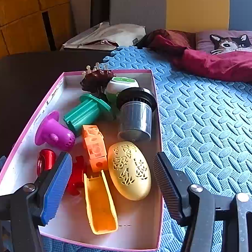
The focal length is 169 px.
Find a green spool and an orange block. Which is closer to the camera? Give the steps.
Green spool: pixel (87, 113), depth ≈ 23.9 cm
Orange block: pixel (94, 146), depth ≈ 18.0 cm
Compare the depths: 18.0 < 23.9
Closer to the camera: orange block
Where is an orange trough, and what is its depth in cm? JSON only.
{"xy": [101, 203], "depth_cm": 15.1}
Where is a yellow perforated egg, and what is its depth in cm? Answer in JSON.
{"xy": [129, 170], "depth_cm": 16.5}
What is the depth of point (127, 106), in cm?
22.0
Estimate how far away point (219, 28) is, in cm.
73.2
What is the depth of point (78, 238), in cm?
13.5
